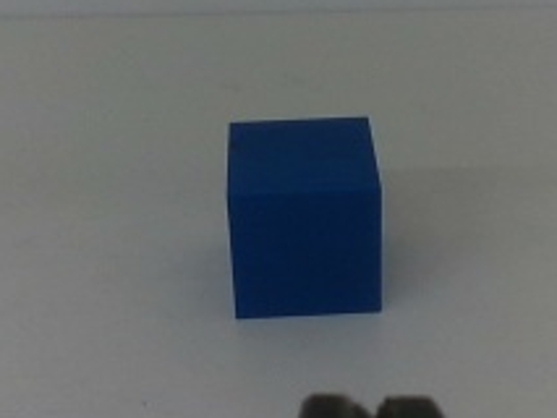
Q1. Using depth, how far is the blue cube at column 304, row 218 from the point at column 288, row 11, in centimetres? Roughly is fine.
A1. 29 centimetres

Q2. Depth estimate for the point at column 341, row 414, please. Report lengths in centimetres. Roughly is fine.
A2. 11 centimetres

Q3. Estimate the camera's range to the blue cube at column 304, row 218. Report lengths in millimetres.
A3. 384 millimetres

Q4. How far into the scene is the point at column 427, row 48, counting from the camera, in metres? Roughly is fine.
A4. 0.60 metres

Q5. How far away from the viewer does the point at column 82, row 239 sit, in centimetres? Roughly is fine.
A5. 45 centimetres

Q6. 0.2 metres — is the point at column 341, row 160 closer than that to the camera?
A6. no

